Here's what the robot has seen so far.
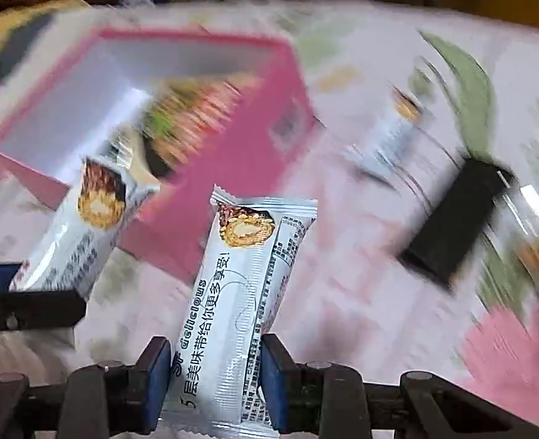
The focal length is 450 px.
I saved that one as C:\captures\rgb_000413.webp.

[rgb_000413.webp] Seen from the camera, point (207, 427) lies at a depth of 5 inches.
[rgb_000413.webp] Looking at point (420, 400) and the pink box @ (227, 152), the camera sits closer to point (420, 400).
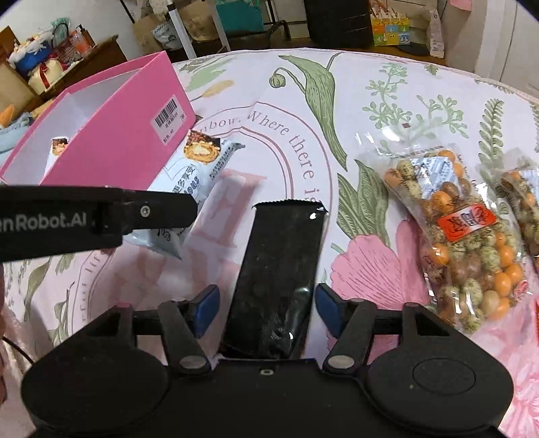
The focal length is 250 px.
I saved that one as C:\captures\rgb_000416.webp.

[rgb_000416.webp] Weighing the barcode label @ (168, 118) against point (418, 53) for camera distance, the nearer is the barcode label @ (168, 118).
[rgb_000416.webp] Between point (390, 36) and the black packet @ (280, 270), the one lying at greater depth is point (390, 36).
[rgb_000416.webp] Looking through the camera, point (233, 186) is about 9 inches away.
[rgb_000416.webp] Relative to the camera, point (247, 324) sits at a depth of 5 inches.
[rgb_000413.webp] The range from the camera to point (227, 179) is 14 inches.
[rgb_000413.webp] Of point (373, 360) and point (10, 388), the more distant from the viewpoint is point (373, 360).
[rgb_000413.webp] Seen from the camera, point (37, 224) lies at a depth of 19 inches.
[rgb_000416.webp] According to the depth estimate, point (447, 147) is 7 inches from the camera.
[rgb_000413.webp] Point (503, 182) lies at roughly 13 inches from the camera.
